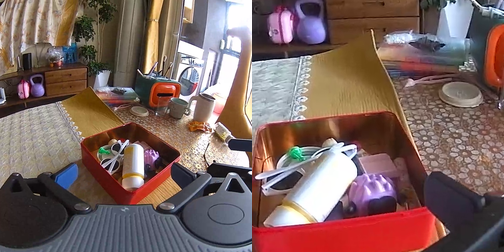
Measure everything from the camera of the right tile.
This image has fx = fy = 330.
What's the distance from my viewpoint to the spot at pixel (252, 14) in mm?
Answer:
2002 mm.
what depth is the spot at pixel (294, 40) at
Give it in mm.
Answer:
1848 mm.
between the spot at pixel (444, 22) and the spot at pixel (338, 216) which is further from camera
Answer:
The spot at pixel (444, 22).
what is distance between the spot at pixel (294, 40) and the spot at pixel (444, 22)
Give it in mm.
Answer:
873 mm.
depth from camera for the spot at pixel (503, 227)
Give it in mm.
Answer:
80 mm.
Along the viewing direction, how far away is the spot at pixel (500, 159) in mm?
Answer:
451 mm.
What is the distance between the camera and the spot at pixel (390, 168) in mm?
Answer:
399 mm.
